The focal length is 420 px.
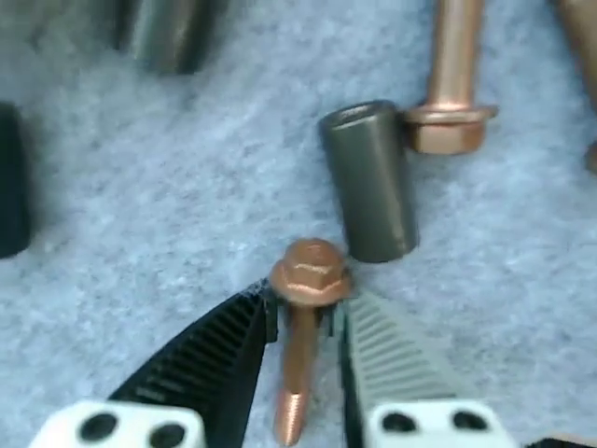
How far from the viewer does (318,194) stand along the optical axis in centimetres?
10.6

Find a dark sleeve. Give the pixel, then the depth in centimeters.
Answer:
(368, 182), 8.9 centimeters

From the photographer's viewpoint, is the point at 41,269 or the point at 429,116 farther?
the point at 41,269

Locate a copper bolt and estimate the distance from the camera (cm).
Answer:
(300, 309), 11.1 cm

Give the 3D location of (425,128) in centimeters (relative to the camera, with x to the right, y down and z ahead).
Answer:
(2.6, -2.0, 8.7)

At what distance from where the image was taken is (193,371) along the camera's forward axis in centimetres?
8.8

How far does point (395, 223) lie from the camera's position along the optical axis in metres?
0.093

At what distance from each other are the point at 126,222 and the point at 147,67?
0.040 metres

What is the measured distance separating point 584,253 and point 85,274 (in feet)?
0.445

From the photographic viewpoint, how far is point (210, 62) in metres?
0.094

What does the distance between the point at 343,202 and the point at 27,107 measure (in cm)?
7.7

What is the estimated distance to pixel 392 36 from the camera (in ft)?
0.299

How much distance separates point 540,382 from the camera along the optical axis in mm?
131

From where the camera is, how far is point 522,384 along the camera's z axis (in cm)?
13.2

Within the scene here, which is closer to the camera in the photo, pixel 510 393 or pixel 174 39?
pixel 174 39

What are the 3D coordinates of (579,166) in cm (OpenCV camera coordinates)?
(6.9, -1.4, 10.3)

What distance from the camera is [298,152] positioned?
102 millimetres

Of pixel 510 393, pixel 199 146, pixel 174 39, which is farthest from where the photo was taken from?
pixel 510 393

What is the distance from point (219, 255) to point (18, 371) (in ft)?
0.254
